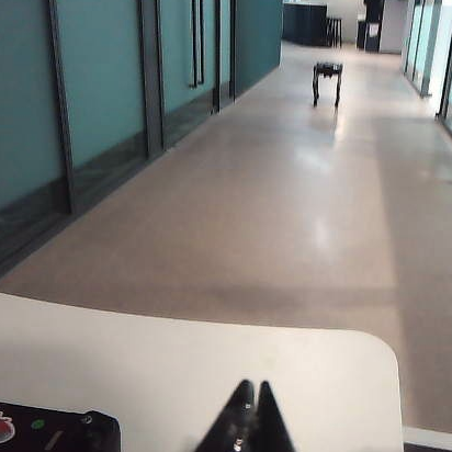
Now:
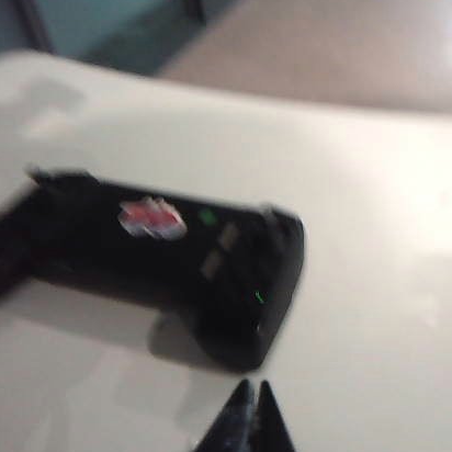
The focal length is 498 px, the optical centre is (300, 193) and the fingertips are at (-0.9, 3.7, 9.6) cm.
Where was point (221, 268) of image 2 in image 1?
out of view
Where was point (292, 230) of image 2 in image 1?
[108, 433]
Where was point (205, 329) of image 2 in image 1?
out of view
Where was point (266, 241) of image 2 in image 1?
[85, 444]
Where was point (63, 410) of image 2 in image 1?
out of view
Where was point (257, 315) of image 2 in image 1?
out of view
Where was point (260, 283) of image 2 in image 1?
out of view
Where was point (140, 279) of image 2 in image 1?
out of view
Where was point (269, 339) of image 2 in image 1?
out of view
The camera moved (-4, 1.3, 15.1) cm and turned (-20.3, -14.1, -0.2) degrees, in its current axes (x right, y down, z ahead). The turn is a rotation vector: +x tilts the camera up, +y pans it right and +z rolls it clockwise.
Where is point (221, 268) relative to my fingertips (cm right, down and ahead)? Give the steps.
Same point in image 1: out of view, so can't triangulate
Estimated depth ≈ 30.9 cm
Right of the camera = (x - centre x) · depth / focal length = (221 - 300) · 30.9 / 498 = -4.9 cm
Down from the camera = (y - centre y) · depth / focal length = (268 - 193) · 30.9 / 498 = 4.7 cm
From the fingertips = (right, down, depth) - fingertips = (-4.9, 4.7, 30.9) - (-0.9, 3.7, 9.6) = (-4.0, 1.0, 21.3) cm
Between the fingers? no
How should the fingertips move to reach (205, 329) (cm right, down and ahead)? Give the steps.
Same point in image 1: out of view, so can't triangulate
Estimated depth ≈ 27.4 cm
Right of the camera = (x - centre x) · depth / focal length = (205 - 300) · 27.4 / 498 = -5.2 cm
Down from the camera = (y - centre y) · depth / focal length = (329 - 193) · 27.4 / 498 = 7.5 cm
From the fingertips = (right, down, depth) - fingertips = (-5.2, 7.5, 27.4) - (-0.9, 3.7, 9.6) = (-4.3, 3.8, 17.8) cm
Between the fingers? no
